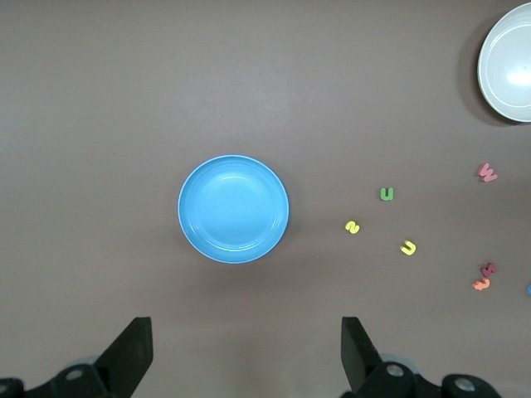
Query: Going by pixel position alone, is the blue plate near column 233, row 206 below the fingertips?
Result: No.
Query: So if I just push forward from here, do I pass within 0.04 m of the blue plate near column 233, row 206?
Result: No.
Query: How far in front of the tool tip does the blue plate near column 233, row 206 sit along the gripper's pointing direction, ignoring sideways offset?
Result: Approx. 43.3 cm.
